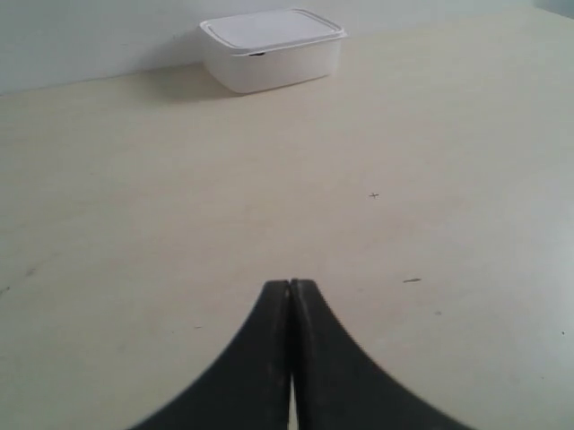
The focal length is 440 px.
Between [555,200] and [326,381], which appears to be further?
[555,200]

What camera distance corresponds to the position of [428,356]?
0.29 meters

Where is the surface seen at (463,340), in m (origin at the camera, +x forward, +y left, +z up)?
(0.302, -0.120, -0.099)

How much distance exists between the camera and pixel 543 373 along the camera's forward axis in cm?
28.5

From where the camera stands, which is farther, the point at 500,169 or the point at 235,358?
the point at 500,169

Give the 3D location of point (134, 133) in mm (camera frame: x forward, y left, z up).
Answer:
(504, 171, 70)

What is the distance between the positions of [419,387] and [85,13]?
1.831ft

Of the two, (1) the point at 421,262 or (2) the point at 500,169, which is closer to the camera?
(1) the point at 421,262

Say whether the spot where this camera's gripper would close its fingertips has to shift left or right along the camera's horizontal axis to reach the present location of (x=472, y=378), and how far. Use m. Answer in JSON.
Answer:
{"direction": "right", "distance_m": 0.116}

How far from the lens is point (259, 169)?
455 millimetres

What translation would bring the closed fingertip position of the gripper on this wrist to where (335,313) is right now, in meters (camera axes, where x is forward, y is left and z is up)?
(0.198, -0.035, -0.053)

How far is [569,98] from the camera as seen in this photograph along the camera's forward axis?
23.88 inches

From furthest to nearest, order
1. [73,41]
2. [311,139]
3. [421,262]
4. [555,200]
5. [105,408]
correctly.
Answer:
1. [73,41]
2. [311,139]
3. [555,200]
4. [421,262]
5. [105,408]

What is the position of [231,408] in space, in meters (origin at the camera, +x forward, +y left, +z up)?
(0.063, 0.008, -0.030)

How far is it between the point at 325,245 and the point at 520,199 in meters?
0.20

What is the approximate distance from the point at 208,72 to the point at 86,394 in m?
0.48

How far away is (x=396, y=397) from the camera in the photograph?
0.217 feet

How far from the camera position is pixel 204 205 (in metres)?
0.41

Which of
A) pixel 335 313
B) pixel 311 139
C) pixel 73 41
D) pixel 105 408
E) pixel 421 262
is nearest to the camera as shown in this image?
pixel 105 408

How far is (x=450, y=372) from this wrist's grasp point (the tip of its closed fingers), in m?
0.21

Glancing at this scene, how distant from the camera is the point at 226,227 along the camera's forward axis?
1.265ft

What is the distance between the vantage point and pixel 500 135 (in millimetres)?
521

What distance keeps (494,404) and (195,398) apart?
0.865 feet

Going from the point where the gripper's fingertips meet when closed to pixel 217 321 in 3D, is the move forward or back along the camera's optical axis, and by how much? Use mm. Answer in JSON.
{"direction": "forward", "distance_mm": 190}

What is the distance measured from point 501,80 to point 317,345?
67.2cm

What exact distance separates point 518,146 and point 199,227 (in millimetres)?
369

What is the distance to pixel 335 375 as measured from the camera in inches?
2.86
